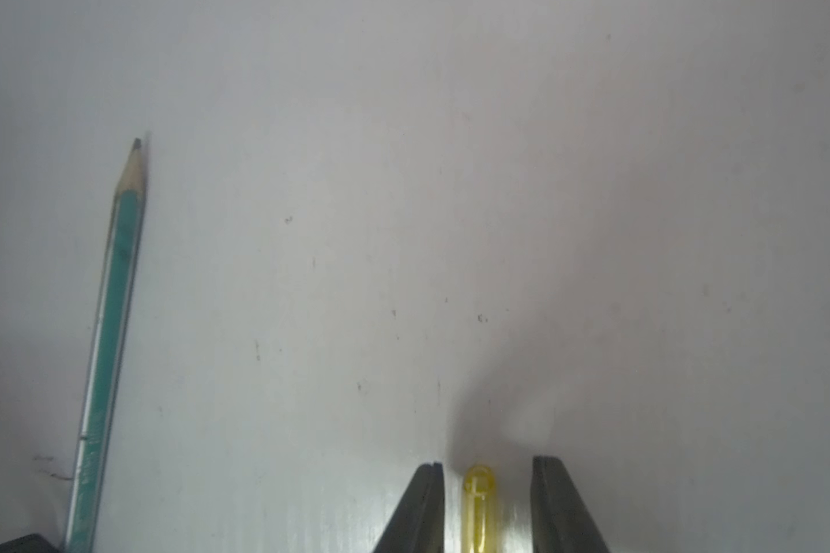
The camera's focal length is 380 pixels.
Can you tell me the distance from the gripper's fingers to the small yellow cover at pixel (480, 521)?

14 mm

